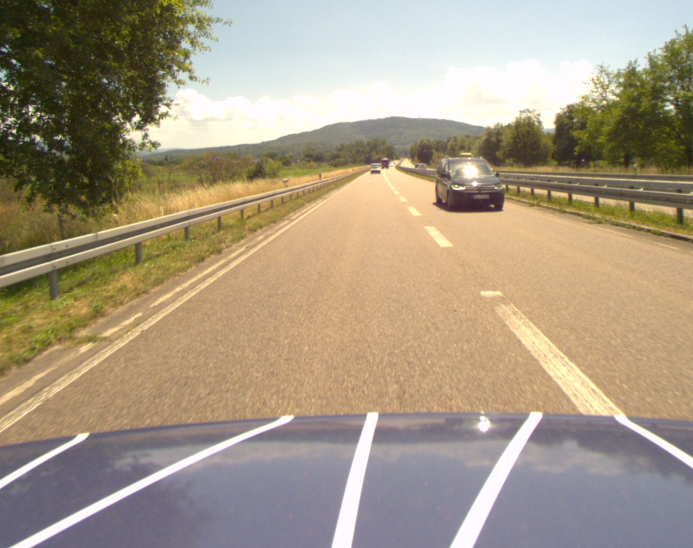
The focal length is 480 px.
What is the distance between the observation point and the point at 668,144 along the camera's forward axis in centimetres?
4306

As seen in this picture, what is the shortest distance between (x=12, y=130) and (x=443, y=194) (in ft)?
43.5

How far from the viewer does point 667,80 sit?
35.3 meters

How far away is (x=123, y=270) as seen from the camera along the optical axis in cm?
806

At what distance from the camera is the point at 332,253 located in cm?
933

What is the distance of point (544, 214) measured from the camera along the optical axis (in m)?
15.1

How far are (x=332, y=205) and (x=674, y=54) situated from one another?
33.3 meters

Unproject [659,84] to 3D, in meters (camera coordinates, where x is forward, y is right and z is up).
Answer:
(41.51, 29.68, 17.56)

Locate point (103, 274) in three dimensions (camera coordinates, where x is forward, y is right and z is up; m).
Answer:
(8.12, -3.87, 0.04)

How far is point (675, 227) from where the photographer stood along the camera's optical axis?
10.2 meters

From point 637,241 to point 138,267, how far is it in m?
9.34

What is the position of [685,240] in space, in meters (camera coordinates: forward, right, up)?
(9.11, 6.60, 0.64)

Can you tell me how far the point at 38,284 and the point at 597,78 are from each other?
54.6 meters

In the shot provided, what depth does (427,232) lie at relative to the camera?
12005mm

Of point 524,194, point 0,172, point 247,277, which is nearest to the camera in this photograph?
point 247,277

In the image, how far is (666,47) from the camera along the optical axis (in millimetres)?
34472

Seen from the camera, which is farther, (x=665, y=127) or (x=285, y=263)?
(x=665, y=127)

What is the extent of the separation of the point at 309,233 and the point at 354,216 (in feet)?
13.6

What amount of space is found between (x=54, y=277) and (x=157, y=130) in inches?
295

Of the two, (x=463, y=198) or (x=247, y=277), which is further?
(x=463, y=198)

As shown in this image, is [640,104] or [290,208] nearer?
[290,208]

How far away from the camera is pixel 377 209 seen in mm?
18374

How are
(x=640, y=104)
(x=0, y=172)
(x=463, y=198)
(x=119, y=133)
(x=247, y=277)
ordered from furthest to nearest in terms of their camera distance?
1. (x=640, y=104)
2. (x=463, y=198)
3. (x=119, y=133)
4. (x=0, y=172)
5. (x=247, y=277)
